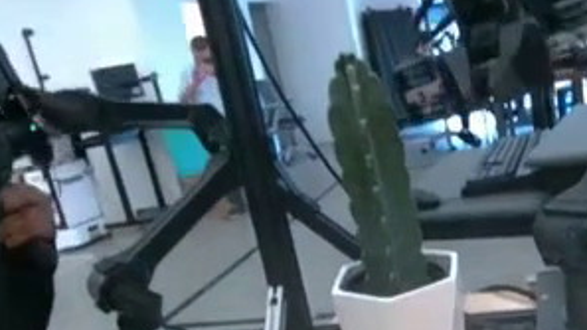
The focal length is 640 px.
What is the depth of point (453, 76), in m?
0.531
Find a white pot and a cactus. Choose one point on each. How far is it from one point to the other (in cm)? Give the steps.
White pot: at (408, 323), depth ≈ 63.3 cm
Cactus: at (360, 111), depth ≈ 60.0 cm
Difference across the image ≈ 20.6 cm
Depth difference = 63.3 - 60.0 = 3.3 cm
Distance = sqrt(difference across the image^2 + depth difference^2) = sqrt(20.6^2 + 3.3^2) = 20.9 cm
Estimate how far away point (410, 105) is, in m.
0.582
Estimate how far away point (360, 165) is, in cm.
62.5
